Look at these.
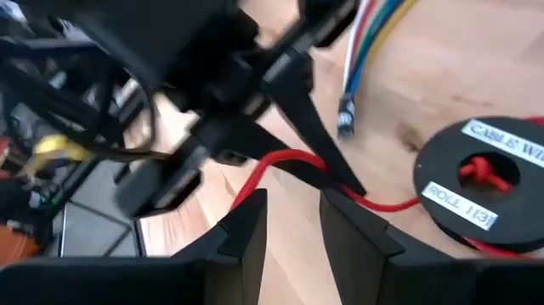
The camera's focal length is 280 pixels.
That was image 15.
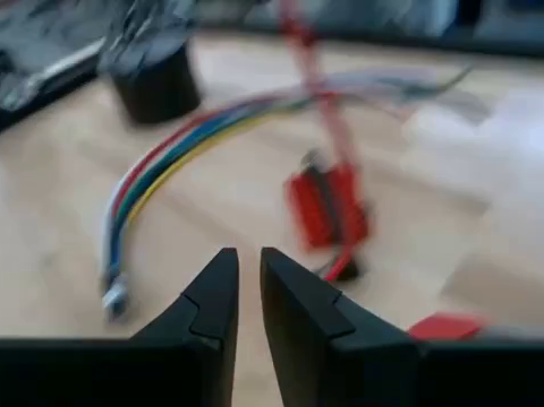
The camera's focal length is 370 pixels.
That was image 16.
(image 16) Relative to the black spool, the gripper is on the right.
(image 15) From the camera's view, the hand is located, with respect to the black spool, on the left.
